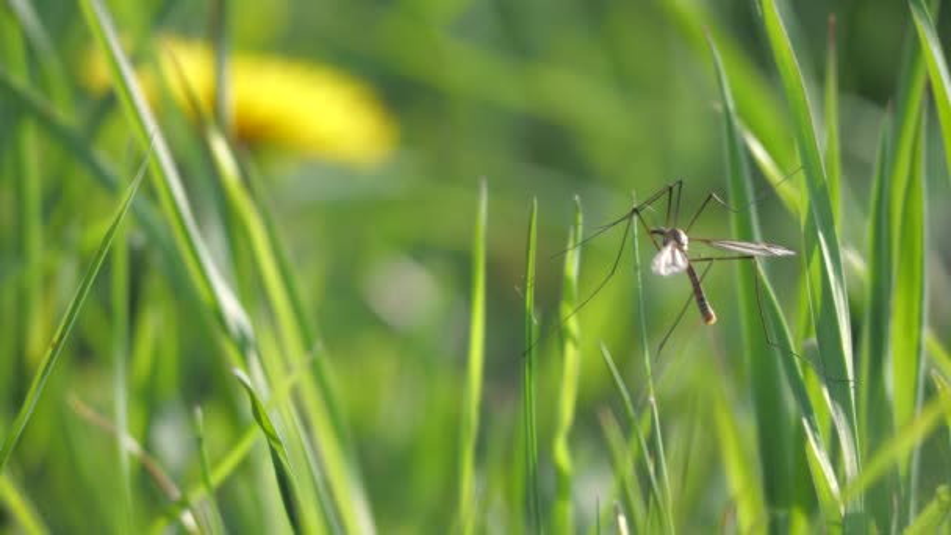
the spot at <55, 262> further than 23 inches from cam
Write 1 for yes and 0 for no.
0

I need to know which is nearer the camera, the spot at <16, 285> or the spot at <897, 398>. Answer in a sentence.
The nearer one is the spot at <897, 398>.

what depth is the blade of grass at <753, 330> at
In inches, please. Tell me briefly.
About 10.1 inches.

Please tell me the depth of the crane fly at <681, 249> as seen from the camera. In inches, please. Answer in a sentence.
I'd estimate 9.8 inches.

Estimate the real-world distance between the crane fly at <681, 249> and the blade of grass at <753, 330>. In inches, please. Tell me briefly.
roughly 0.8 inches

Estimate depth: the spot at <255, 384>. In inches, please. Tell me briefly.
10.6 inches.

